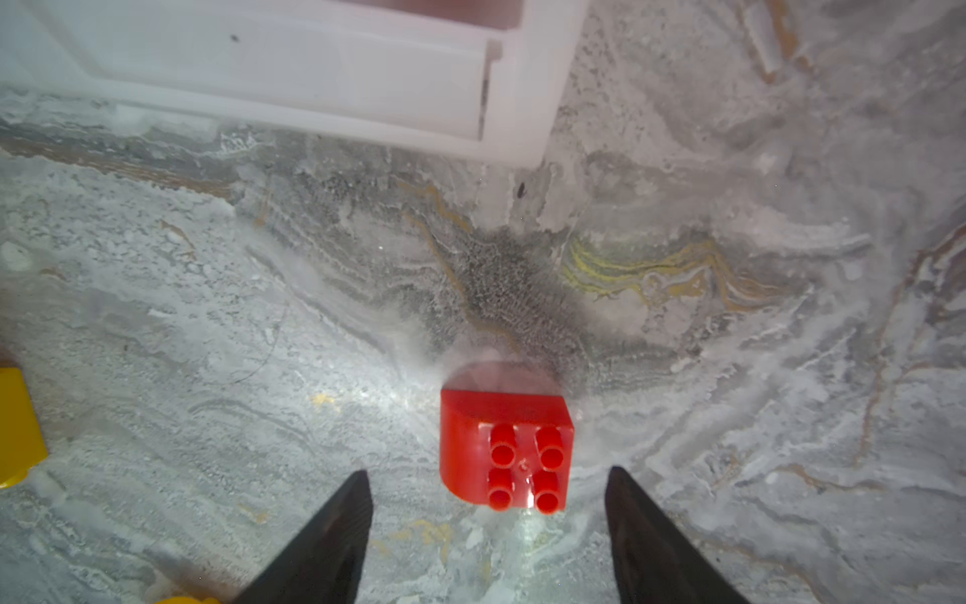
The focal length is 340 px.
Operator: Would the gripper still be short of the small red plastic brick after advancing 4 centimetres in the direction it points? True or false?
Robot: False
